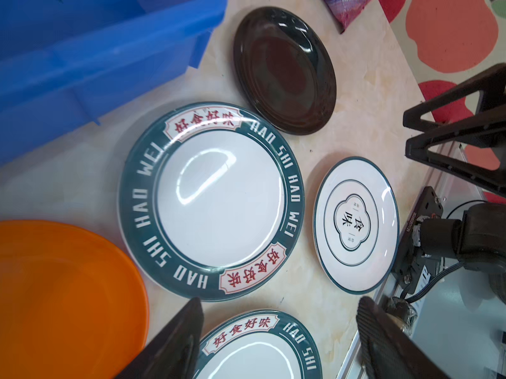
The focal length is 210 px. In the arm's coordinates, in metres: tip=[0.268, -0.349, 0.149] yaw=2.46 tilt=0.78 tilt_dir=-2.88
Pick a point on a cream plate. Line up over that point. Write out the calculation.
Cream plate: pixel (211, 203)
Spot straight below the gripper: (210, 258)
Error right in the picture ≈ -0.001 m
Error up in the picture ≈ 0.052 m
Picture right, in the arm's axes = (cos(yaw), sin(yaw)) = (cos(2.46), sin(2.46)) = (-0.777, 0.630)
Picture up, in the arm's axes = (-sin(yaw), cos(yaw)) = (-0.630, -0.777)
Move = error right * picture right + error up * picture up = -0.001 * (-0.777, 0.630) + 0.052 * (-0.630, -0.777) = (-0.032, -0.041) m
New position = tip + move = (0.268, -0.349) + (-0.032, -0.041) = (0.236, -0.390) m
Distance to move = sqrt((-0.032)^2 + (-0.041)^2) = 0.052 m
Lined up before the move (within 0.02 m)? 0.052 >= 0.02, so no
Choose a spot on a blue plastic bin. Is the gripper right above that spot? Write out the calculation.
Blue plastic bin: pixel (74, 57)
Spot straight below the gripper: (210, 258)
Error right in the picture ≈ -0.087 m
Error up in the picture ≈ 0.107 m
Picture right, in the arm's axes = (cos(yaw), sin(yaw)) = (cos(2.46), sin(2.46)) = (-0.777, 0.630)
Picture up, in the arm's axes = (-sin(yaw), cos(yaw)) = (-0.630, -0.777)
Move = error right * picture right + error up * picture up = -0.087 * (-0.777, 0.630) + 0.107 * (-0.630, -0.777) = (0.000, -0.138) m
New position = tip + move = (0.268, -0.349) + (0.000, -0.138) = (0.268, -0.487) m
Distance to move = sqrt(0.000^2 + (-0.138)^2) = 0.138 m
Lined up (within 0.02 m)? 0.138 >= 0.02, so no
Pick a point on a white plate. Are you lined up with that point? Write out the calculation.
White plate: pixel (356, 223)
Spot straight below the gripper: (210, 258)
Error right in the picture ≈ 0.212 m
Error up in the picture ≈ 0.029 m
Picture right, in the arm's axes = (cos(yaw), sin(yaw)) = (cos(2.46), sin(2.46)) = (-0.777, 0.630)
Picture up, in the arm's axes = (-sin(yaw), cos(yaw)) = (-0.630, -0.777)
Move = error right * picture right + error up * picture up = 0.212 * (-0.777, 0.630) + 0.029 * (-0.630, -0.777) = (-0.183, 0.111) m
New position = tip + move = (0.268, -0.349) + (-0.183, 0.111) = (0.085, -0.238) m
Distance to move = sqrt((-0.183)^2 + 0.111^2) = 0.214 m
Lined up (within 0.02 m)? 0.214 >= 0.02, so no
